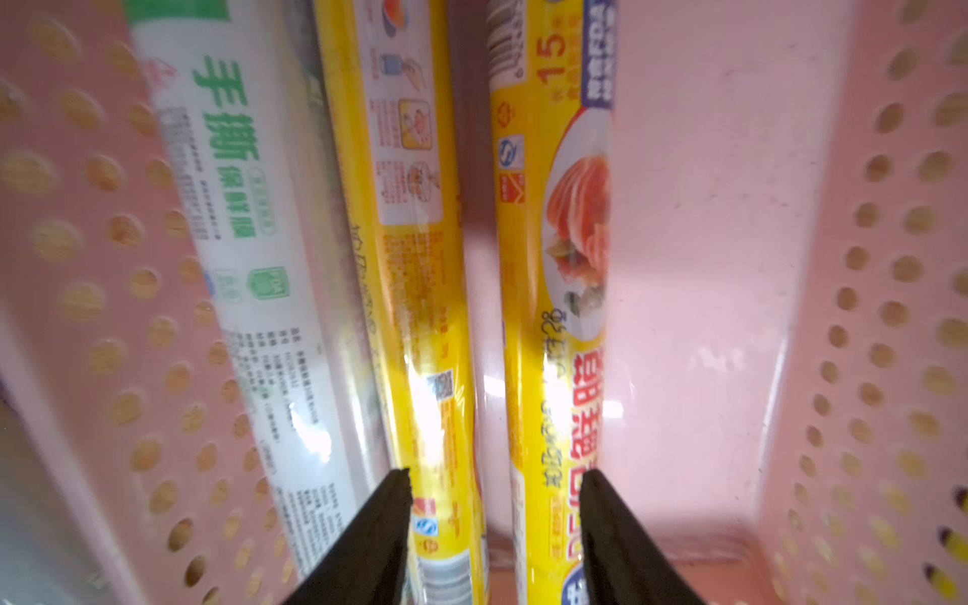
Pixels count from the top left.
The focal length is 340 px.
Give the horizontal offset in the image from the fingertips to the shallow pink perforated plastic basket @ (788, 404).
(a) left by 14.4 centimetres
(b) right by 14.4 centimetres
b
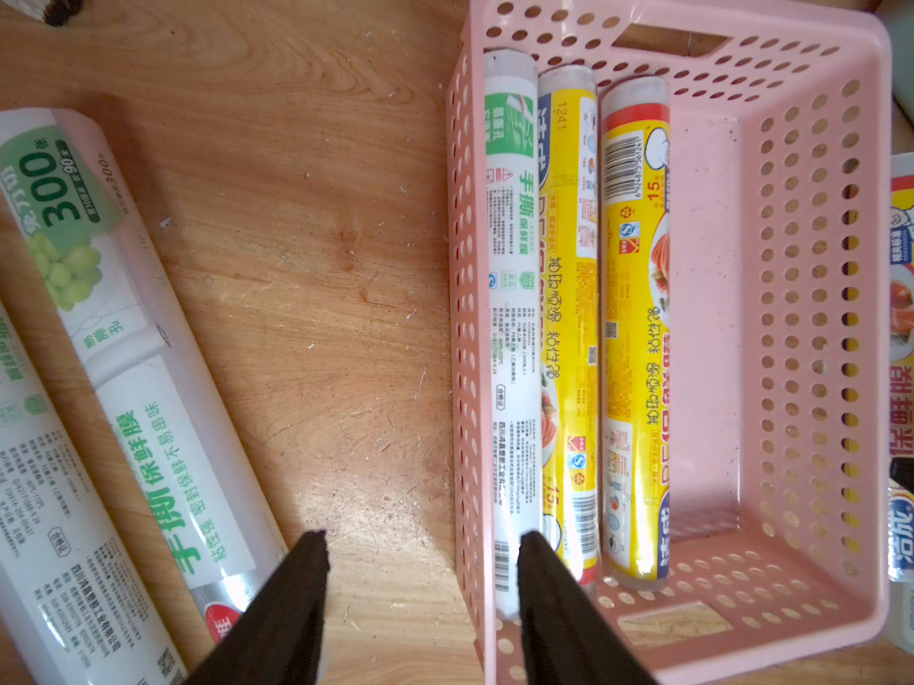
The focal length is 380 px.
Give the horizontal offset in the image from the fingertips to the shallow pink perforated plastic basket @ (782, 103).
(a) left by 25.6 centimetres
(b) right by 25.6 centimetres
b
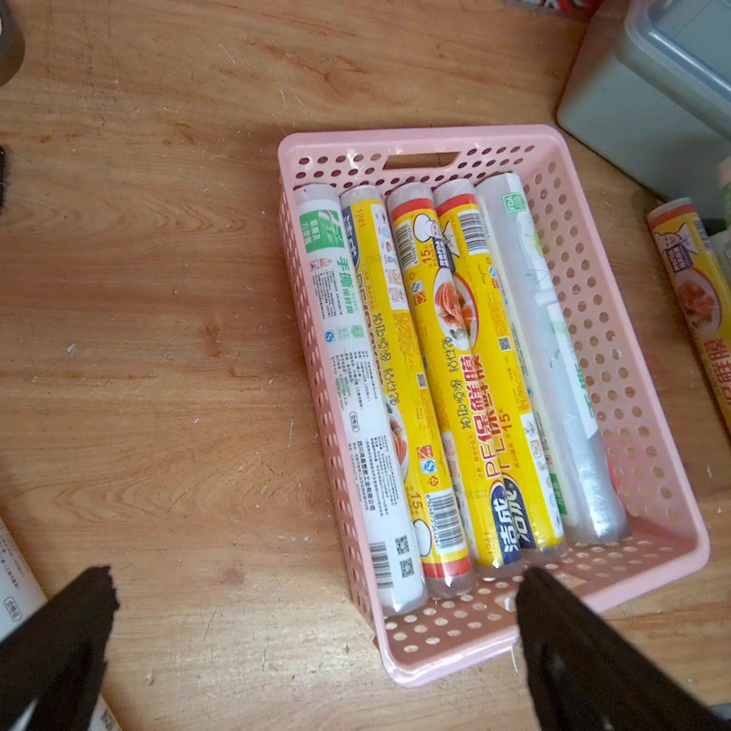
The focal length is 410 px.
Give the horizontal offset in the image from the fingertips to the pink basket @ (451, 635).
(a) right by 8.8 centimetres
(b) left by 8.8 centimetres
a
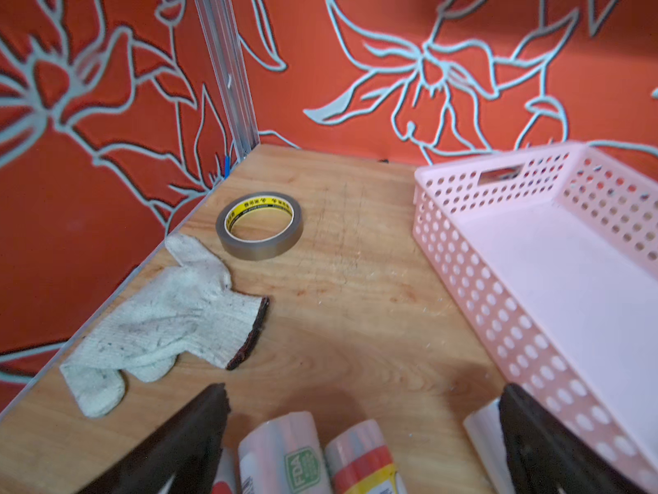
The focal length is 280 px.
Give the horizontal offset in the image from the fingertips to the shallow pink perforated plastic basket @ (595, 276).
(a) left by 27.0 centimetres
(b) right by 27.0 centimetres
b
